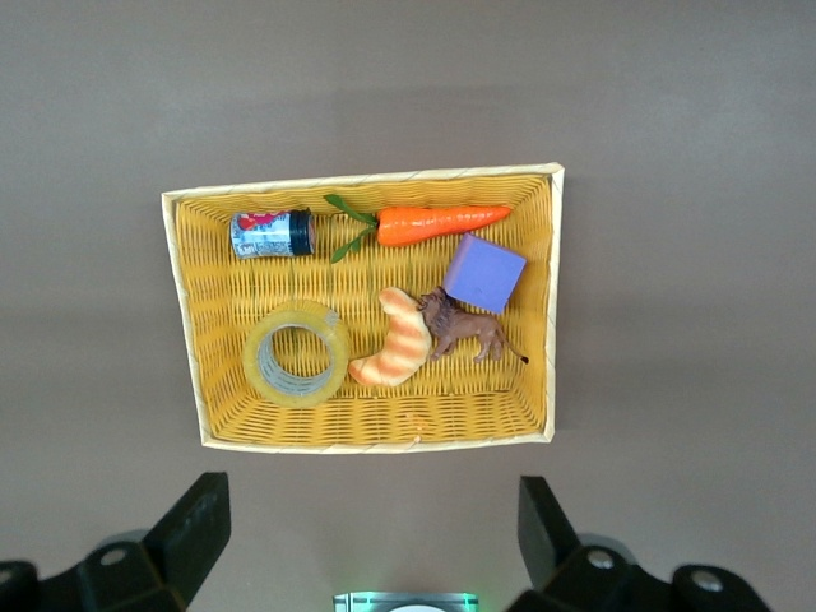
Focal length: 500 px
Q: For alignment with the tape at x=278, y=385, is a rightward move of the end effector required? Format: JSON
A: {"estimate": false}
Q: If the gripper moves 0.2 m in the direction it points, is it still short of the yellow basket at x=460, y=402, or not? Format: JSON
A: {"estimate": true}
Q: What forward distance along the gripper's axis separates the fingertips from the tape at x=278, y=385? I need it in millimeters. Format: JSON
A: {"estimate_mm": 376}
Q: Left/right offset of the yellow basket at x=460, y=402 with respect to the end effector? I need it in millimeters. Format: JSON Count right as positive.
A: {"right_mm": 73}
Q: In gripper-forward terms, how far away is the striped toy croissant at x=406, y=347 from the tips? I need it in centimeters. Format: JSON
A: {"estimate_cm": 38.0}
